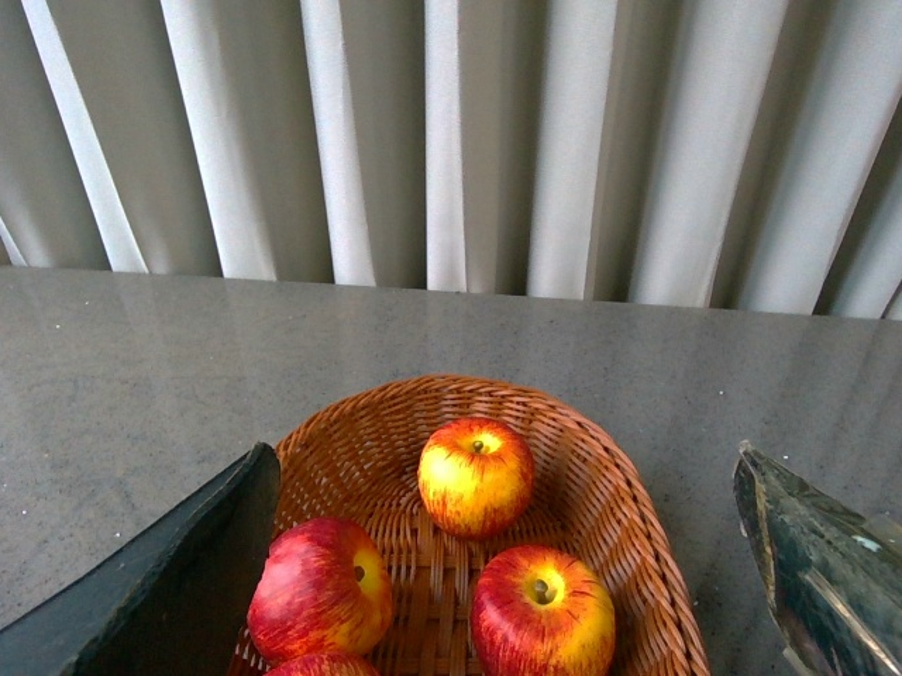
For the fingers to line up with the wicker basket at <348, 461>, the hand should shift 0.080m left.
